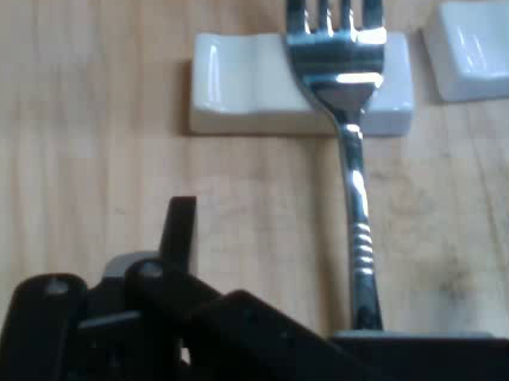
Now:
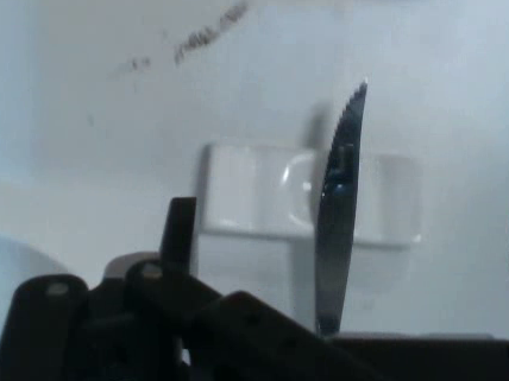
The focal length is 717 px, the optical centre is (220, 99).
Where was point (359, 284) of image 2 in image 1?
out of view
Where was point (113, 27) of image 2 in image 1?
out of view
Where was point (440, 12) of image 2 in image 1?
out of view
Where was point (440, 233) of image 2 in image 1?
out of view
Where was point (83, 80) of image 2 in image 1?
out of view
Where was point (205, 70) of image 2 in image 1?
out of view
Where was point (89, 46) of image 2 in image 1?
out of view
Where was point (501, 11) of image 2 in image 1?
out of view
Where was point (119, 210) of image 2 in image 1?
out of view
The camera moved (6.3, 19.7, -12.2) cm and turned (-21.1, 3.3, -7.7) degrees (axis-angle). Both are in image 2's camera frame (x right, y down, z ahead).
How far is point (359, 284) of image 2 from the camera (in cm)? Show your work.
Match in image 1: out of view, so can't triangulate
Depth by eye ≈ 35.3 cm
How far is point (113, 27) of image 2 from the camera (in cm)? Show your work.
Match in image 1: out of view, so can't triangulate
Depth by eye ≈ 36.1 cm
